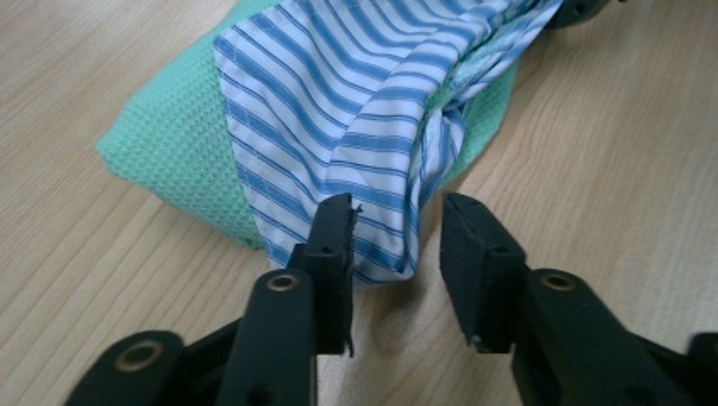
How far away does the spot at (317,56) sit from the point where this was shot? A rough figure will do.
Answer: 136 mm
Quick check: how far is the blue-striped cloth at (339,102) from the spot at (287,215)? A rough figure will do.
Answer: 50 mm
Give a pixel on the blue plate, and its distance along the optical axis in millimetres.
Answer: No blue plate visible
Check whether the distance from the camera to the spot at (319,85) exceeds 60 mm.
Answer: Yes
